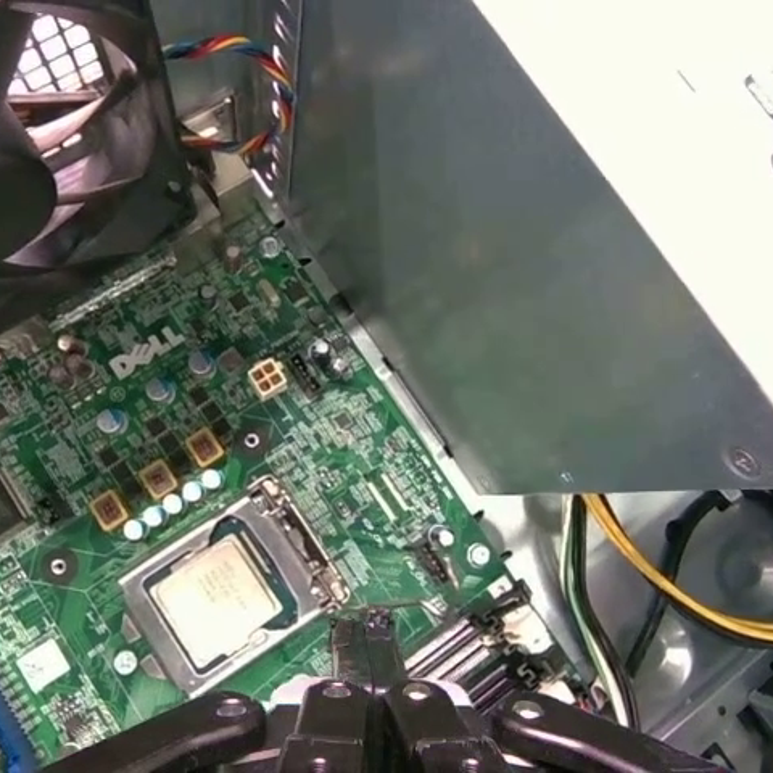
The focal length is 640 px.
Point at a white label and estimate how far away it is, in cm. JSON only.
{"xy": [42, 664], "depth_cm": 20.2}
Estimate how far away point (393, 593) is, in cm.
21.7
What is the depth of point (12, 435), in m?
0.214
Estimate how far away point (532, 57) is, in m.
0.095
